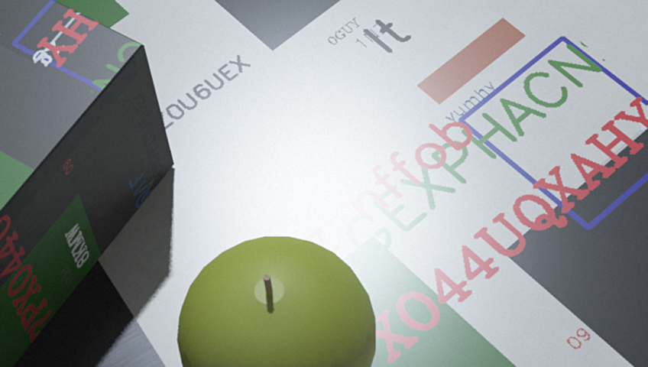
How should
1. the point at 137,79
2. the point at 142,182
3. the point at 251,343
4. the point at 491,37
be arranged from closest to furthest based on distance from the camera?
the point at 251,343
the point at 137,79
the point at 142,182
the point at 491,37

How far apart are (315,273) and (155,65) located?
0.581 feet

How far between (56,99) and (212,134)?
0.107 m

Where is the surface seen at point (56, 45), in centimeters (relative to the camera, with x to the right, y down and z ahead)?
(-10.3, -5.3, 60.6)

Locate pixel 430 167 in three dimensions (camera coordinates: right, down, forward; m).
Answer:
(0.045, -0.007, 0.669)

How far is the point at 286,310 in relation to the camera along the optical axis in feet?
1.836

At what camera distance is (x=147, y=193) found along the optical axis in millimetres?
666

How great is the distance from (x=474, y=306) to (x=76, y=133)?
174mm

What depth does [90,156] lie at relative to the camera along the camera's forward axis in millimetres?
607

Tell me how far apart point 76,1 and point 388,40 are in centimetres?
14.7

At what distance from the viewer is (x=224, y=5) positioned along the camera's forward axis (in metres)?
0.723

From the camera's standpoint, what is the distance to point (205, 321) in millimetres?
566

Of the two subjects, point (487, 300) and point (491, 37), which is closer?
point (487, 300)

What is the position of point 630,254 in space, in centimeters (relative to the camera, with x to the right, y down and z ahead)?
(12.5, 2.9, 64.1)

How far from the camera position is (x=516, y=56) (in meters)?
0.698

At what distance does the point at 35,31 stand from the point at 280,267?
138 mm

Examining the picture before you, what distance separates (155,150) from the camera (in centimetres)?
65.4

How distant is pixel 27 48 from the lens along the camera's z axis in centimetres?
60.6

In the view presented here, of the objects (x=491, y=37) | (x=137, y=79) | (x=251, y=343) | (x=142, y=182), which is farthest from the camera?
(x=491, y=37)

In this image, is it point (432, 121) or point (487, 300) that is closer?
point (487, 300)

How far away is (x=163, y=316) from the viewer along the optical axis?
2.095 ft

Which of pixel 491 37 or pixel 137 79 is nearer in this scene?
pixel 137 79

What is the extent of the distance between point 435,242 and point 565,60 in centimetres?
11.0
